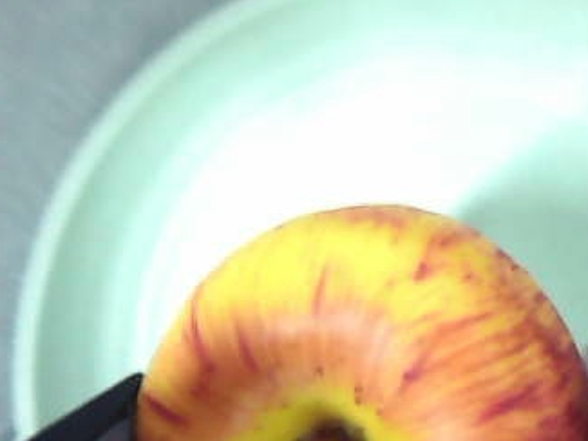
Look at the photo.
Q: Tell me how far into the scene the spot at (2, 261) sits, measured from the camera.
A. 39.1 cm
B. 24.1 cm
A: B. 24.1 cm
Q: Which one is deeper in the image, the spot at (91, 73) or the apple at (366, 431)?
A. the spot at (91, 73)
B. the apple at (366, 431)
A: A. the spot at (91, 73)
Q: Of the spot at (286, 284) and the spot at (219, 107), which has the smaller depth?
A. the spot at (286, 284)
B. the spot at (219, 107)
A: A. the spot at (286, 284)
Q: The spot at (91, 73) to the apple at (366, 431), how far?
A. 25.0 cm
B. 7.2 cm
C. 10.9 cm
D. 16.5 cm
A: D. 16.5 cm
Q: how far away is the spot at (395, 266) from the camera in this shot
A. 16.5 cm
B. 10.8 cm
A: B. 10.8 cm
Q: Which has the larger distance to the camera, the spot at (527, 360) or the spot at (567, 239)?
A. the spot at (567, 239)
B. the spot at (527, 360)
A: A. the spot at (567, 239)
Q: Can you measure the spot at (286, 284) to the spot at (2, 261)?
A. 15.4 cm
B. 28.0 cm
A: A. 15.4 cm
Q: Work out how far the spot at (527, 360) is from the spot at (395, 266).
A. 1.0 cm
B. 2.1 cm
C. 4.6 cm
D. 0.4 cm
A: B. 2.1 cm
